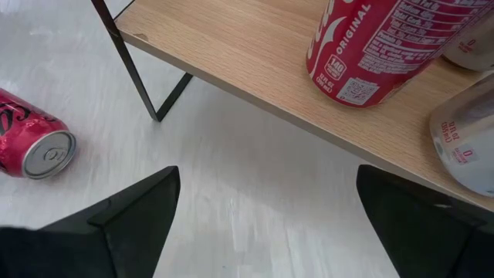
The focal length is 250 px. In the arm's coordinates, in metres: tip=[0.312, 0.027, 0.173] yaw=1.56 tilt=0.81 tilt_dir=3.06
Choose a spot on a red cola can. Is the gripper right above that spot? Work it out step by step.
Red cola can: at (36, 138)
Where the gripper would land: (244, 227)
Error right in the image ≈ -0.196 m
Error up in the image ≈ 0.066 m
Image right, in the arm's axes = (cos(yaw), sin(yaw)) = (cos(1.56), sin(1.56)) = (0.011, 1.000)
Image up, in the arm's axes = (-sin(yaw), cos(yaw)) = (-1.000, 0.011)
Move = error right × image right + error up × image up = -0.196 × (0.011, 1.000) + 0.066 × (-1.000, 0.011) = (-0.068, -0.195) m
Goal = tip + move = (0.312, 0.027) + (-0.068, -0.195) = (0.244, -0.168) m
Length of the move = √((-0.068)² + (-0.195)²) = 0.207 m
Lined up (within 0.02 m)? 0.207 ≥ 0.02, so no
